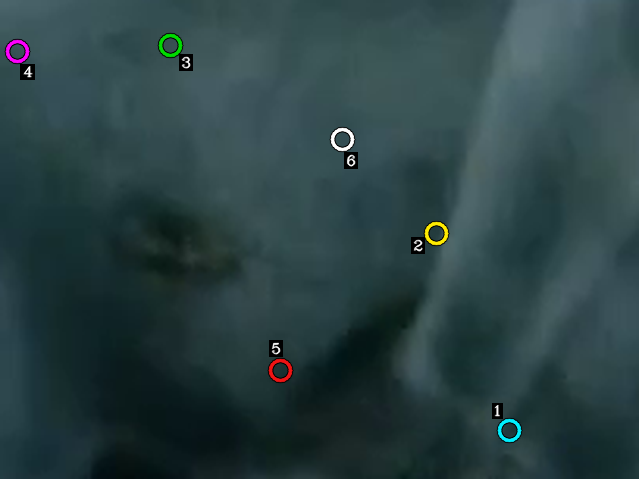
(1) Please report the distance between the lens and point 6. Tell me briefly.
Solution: The depth of point 6 is 0.093 m.
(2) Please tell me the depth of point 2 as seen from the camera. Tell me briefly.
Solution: Measured from the camera, point 2 is 0.094 m away.
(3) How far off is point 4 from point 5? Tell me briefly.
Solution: Between point 5 and point 4, the distance is 0.036 m.
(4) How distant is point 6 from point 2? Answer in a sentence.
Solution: The direct distance between point 2 and point 6 works out to 0.012 m.
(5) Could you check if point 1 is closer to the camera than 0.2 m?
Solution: yes
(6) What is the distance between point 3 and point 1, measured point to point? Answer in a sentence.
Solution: The real-world distance between point 3 and point 1 is approximately 0.047 m.
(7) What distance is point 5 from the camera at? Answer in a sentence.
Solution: From the viewpoint of this photo, point 5 is 0.093 m away.
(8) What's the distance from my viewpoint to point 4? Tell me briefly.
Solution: The picture puts point 4 at a depth of 0.085 m.
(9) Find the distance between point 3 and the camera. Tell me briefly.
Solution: The picture puts point 3 at a depth of 0.088 m.
